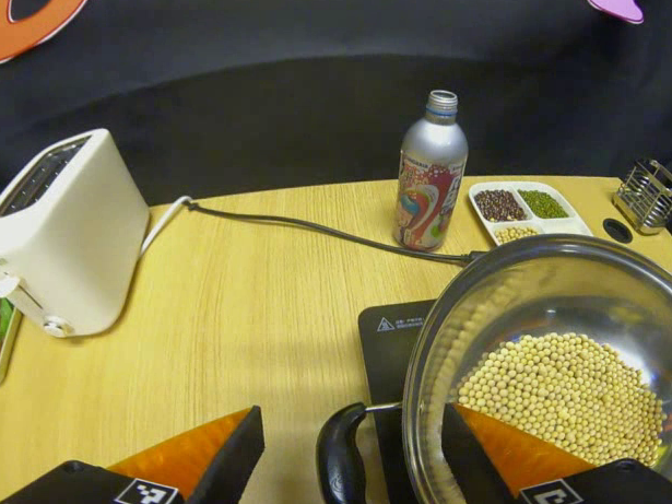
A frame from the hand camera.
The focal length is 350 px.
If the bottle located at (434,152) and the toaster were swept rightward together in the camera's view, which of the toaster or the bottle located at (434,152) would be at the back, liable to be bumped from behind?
the toaster
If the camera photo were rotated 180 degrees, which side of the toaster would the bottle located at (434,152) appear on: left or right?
left
